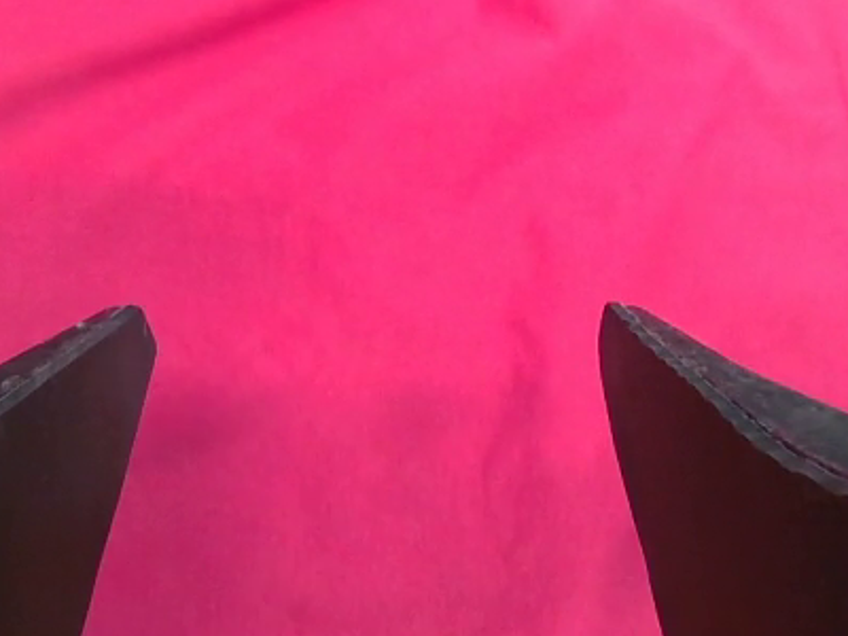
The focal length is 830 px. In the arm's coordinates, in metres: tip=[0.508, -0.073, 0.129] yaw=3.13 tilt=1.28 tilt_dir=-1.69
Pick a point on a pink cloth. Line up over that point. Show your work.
Pink cloth: pixel (355, 66)
Where the gripper would land: (270, 412)
Offset right in the image ≈ 0.022 m
Offset up in the image ≈ 0.116 m
Image right, in the arm's axes = (cos(yaw), sin(yaw)) = (cos(3.13), sin(3.13)) = (-1.000, 0.012)
Image up, in the arm's axes = (-sin(yaw), cos(yaw)) = (-0.012, -1.000)
Move = offset right * image right + offset up * image up = 0.022 * (-1.000, 0.012) + 0.116 * (-0.012, -1.000) = (-0.023, -0.116) m
Goal = tip + move = (0.508, -0.073) + (-0.023, -0.116) = (0.485, -0.189) m
Distance to move = sqrt((-0.023)^2 + (-0.116)^2) = 0.118 m
Lined up already (within 0.02 m)? 0.118 >= 0.02, so no
